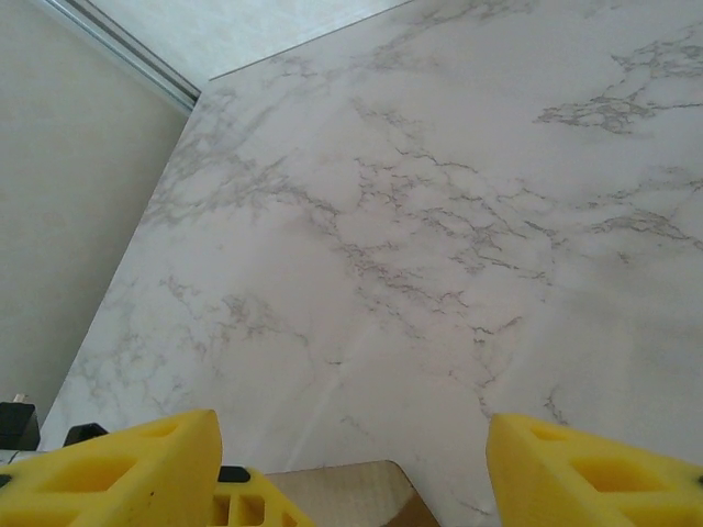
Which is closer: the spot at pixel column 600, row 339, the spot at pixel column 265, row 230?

the spot at pixel column 600, row 339

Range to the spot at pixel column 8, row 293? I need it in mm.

about 575 mm

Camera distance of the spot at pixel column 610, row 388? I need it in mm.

about 201 mm

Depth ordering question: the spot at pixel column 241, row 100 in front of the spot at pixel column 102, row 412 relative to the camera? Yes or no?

no

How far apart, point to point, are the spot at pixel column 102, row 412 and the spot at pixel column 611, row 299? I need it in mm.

about 504 mm

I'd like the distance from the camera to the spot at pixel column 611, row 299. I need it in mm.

about 216 mm

